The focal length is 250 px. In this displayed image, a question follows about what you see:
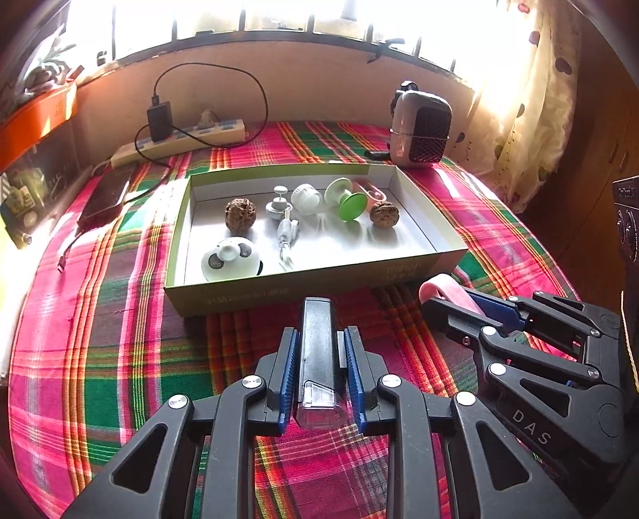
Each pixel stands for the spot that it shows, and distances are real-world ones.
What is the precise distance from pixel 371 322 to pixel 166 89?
0.55 m

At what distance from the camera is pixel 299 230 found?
0.23 meters

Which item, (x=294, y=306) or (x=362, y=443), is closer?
(x=362, y=443)

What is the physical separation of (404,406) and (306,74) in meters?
0.57

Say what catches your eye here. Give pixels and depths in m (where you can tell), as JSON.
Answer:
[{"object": "open green-edged box", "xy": [312, 279], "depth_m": 0.158}, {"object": "panda toy", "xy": [229, 260], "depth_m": 0.169}, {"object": "white cable", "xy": [286, 239]}, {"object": "black bar-shaped light", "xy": [317, 351], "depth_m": 0.101}, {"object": "phone", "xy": [105, 195]}, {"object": "green-and-white spool", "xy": [344, 198], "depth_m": 0.230}]

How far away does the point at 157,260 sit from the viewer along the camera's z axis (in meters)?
0.19

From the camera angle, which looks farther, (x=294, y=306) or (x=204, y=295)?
(x=294, y=306)

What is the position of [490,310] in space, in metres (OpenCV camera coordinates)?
(0.102, 0.024, 0.120)

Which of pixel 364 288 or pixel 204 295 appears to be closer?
pixel 204 295

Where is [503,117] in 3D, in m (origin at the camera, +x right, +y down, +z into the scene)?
(0.553, -0.461, 0.473)

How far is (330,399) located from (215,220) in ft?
0.66

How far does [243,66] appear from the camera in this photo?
345mm

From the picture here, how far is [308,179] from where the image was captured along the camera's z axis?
25.9 cm

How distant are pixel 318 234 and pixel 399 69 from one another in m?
0.53

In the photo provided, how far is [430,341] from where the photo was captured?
0.17m

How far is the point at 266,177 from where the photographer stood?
9.59 inches

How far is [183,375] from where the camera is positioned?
13.0 cm

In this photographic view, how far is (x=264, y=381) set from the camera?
0.08 m
